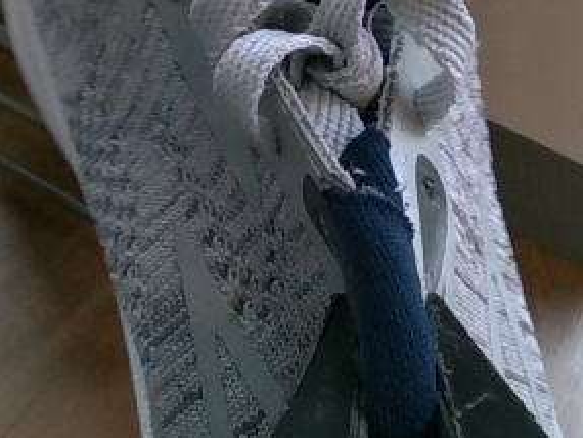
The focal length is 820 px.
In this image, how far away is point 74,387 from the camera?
0.633 m

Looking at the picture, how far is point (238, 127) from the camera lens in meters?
0.100

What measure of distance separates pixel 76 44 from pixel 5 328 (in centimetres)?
56.5

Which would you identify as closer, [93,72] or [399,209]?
[399,209]

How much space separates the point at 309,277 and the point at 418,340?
23mm

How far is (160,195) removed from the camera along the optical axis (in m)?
0.114

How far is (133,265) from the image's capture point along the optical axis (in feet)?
0.377

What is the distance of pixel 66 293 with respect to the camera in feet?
2.228

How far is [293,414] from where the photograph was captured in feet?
0.246

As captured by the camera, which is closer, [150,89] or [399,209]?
[399,209]

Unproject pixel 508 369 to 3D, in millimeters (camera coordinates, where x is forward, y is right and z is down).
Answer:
(125, 33, 23)

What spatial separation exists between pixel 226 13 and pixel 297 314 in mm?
37

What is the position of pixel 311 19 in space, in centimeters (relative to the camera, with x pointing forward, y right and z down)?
(9.8, 0.2, -2.4)

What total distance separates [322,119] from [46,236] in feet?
2.149

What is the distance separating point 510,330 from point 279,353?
1.77 inches

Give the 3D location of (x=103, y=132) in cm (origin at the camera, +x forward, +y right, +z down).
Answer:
(12.5, -2.9, -1.3)

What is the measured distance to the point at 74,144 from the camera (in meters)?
0.131

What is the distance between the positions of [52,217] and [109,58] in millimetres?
622

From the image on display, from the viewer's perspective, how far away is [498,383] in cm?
7.9

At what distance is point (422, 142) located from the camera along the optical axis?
0.351 ft
